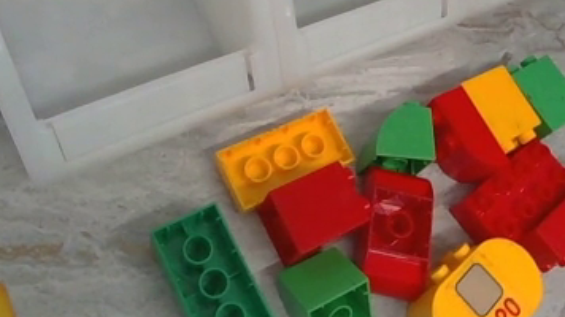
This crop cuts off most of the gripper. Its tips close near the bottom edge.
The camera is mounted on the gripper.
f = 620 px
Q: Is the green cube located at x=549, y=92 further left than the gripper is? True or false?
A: False.
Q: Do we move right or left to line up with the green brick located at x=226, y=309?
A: Left.
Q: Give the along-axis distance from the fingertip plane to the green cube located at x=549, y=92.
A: 24.2 cm.
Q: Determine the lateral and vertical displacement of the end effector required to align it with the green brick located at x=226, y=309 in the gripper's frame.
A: 4.0 cm left / 13.2 cm down.
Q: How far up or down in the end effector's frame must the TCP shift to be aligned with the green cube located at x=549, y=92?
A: 8.2 cm down.
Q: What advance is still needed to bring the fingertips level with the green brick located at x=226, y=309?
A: 12.9 cm.
